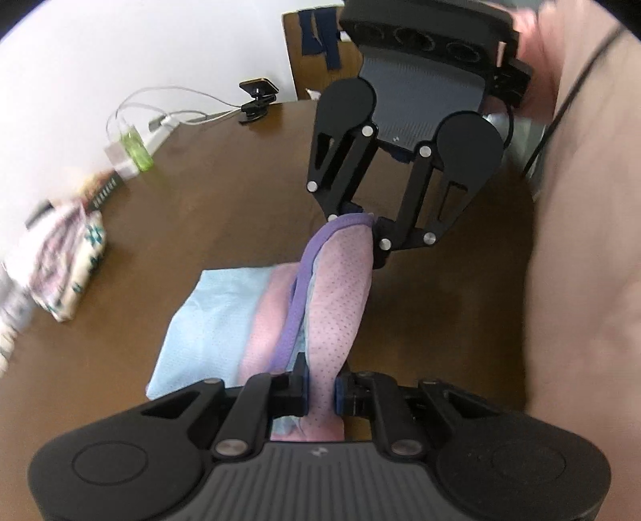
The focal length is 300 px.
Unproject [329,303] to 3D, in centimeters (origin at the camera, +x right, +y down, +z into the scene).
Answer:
(0.4, 0.6, 13.5)

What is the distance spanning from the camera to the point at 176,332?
0.774 ft

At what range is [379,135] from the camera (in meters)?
0.161

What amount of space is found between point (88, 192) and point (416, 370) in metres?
0.624

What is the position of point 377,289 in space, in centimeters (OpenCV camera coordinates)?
(4.7, -0.1, 24.0)

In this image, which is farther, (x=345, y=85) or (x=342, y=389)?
(x=345, y=85)

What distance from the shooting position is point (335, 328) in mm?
131

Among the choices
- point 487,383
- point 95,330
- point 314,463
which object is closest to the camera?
point 314,463

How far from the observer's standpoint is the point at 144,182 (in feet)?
1.480

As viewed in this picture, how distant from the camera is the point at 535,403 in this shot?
0.161 m

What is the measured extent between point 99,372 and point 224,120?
531 mm

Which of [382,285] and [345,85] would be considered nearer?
[345,85]

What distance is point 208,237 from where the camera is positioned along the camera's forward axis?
318mm

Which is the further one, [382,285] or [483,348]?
[382,285]

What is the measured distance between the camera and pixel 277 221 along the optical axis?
1.010 ft

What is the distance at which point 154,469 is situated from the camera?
4.5 centimetres

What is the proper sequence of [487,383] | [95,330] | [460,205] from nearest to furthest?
[460,205]
[487,383]
[95,330]

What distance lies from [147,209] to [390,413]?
456 mm

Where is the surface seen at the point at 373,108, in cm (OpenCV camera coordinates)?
(3.4, -11.4, 15.9)

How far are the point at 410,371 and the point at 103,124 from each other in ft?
2.479

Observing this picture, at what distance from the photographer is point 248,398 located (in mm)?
86

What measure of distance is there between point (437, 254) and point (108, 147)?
0.619 meters

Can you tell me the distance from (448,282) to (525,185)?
18.6cm
